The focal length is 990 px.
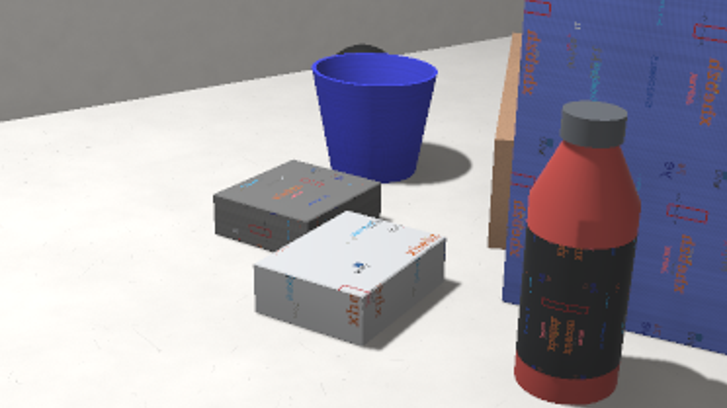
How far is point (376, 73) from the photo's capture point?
0.787 meters

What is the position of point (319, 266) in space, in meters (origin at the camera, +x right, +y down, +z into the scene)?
(-0.023, 0.034, 0.548)

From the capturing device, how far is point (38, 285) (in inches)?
23.32

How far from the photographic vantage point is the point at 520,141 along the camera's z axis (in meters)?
0.535

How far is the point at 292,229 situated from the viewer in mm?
619

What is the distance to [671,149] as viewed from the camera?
495mm

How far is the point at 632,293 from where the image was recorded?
0.533 metres

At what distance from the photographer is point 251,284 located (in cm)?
59.5

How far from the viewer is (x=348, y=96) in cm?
71.1

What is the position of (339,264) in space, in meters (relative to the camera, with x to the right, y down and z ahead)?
(-0.012, 0.033, 0.550)
